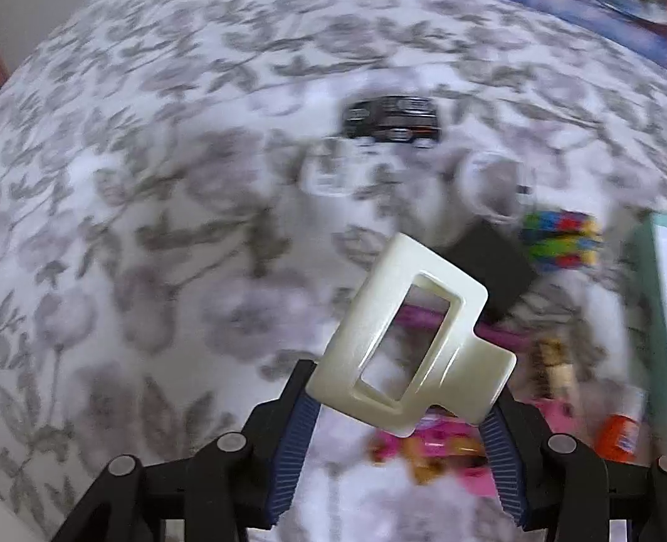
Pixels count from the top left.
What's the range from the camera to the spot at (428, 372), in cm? Somewhere near 9.9 centimetres.
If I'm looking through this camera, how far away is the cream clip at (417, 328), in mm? Around 214 millimetres.
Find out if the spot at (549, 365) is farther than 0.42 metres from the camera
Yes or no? No
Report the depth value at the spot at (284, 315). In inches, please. That's 8.7 inches.
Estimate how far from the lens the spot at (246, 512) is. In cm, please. Maybe 6.4 centimetres.
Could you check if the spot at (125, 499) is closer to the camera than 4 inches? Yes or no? Yes
